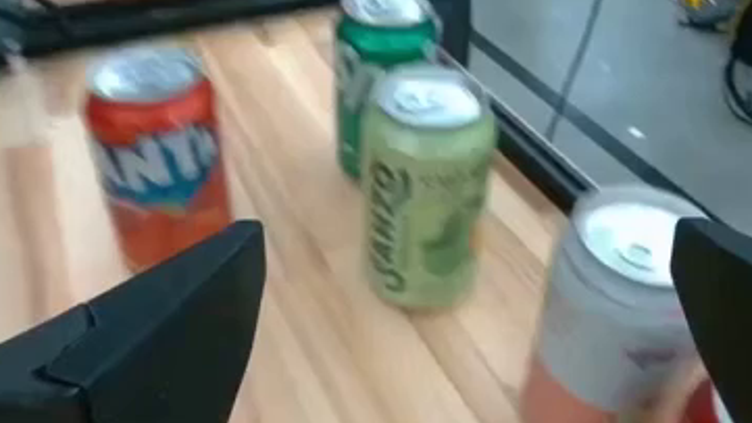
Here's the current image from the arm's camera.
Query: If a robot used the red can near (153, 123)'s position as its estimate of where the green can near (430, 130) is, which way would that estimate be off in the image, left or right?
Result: left
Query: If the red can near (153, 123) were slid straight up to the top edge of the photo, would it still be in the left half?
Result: yes
